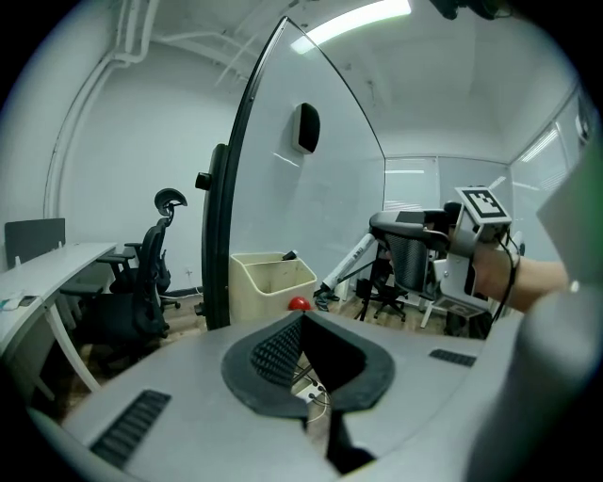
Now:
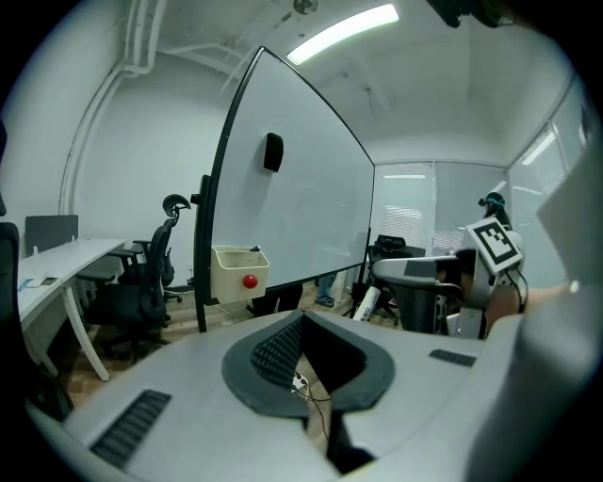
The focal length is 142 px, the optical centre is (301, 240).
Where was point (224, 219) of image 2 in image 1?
[247, 214]
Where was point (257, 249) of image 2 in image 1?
[293, 255]
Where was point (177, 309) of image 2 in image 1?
[175, 316]
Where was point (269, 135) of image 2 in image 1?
[304, 105]
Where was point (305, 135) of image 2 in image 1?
[333, 116]
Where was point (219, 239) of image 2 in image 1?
[239, 243]
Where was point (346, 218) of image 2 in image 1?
[365, 214]
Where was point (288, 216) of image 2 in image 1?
[319, 211]
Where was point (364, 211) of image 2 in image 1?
[378, 206]
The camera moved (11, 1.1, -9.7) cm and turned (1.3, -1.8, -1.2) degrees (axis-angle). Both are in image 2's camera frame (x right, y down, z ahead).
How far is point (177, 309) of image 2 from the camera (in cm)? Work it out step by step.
Match in image 1: (175, 316)
Lens distortion: too large to triangulate
Depth by eye ≈ 125.2 cm
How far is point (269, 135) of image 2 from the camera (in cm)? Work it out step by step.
Match in image 1: (304, 105)
Lens distortion: too large to triangulate
Depth by eye ≈ 34.5 cm
